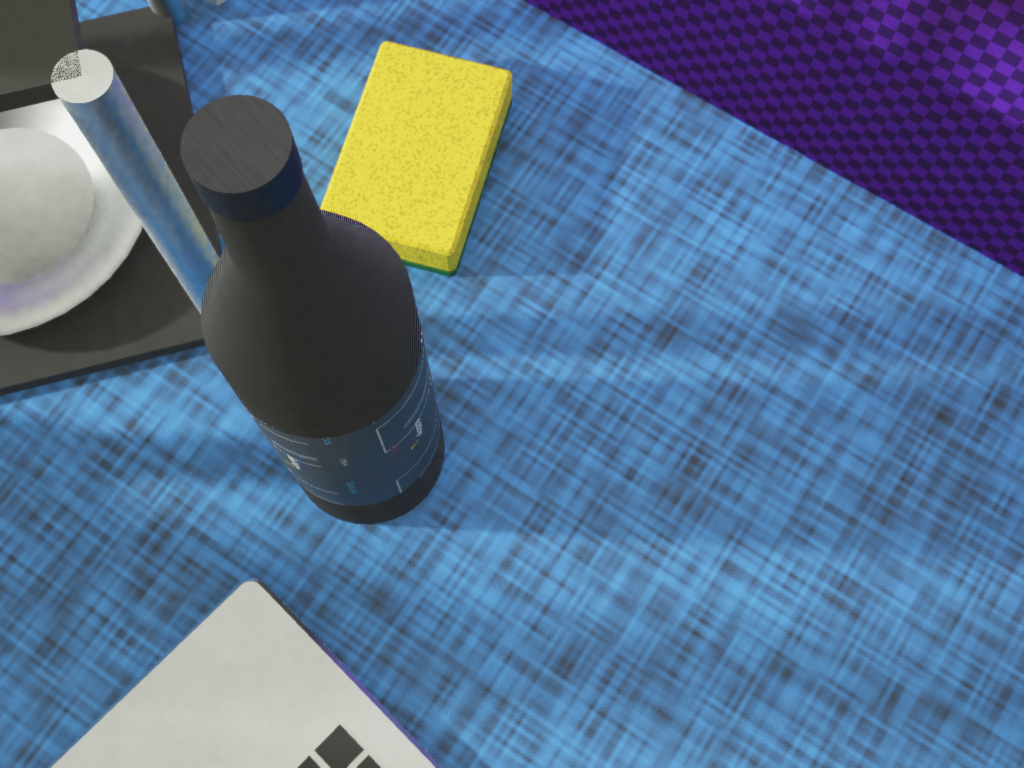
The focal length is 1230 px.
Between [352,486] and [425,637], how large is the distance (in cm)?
9.7

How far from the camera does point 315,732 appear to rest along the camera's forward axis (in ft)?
1.832

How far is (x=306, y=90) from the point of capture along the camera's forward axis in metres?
0.681

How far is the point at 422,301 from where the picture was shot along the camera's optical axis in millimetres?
640

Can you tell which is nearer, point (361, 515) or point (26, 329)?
point (361, 515)

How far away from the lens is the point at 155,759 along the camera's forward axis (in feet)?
1.822

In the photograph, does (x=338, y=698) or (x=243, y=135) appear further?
(x=338, y=698)

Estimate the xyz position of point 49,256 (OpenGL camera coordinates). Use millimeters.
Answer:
(-239, 66, -635)

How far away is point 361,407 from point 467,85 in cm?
26.7

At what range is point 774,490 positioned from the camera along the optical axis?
60.6 cm

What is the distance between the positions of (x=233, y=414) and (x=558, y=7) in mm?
506

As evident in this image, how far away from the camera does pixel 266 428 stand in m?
0.471

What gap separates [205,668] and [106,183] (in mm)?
259

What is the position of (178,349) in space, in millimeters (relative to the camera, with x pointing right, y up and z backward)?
(-171, 18, -629)

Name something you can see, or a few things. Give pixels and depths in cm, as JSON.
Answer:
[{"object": "sponge", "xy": [421, 152], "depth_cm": 63.5}]

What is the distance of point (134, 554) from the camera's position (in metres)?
0.598

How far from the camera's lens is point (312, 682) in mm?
566

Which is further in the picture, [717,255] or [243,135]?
[717,255]
